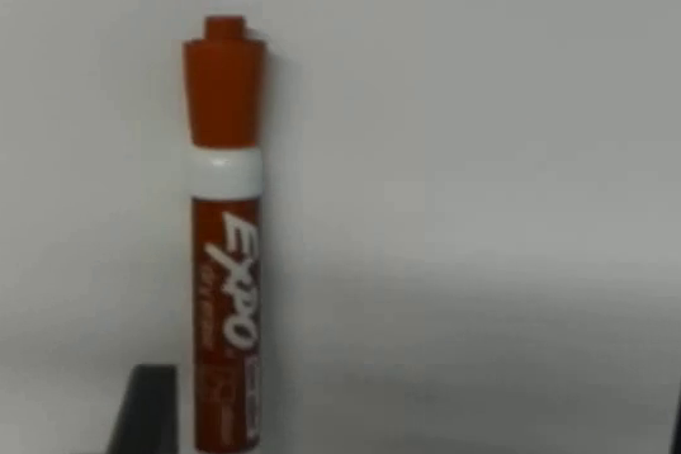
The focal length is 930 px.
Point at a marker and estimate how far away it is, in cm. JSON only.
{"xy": [227, 53], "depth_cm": 19.1}
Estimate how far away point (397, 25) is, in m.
0.21
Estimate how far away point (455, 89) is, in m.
0.21
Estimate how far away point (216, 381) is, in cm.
21.0
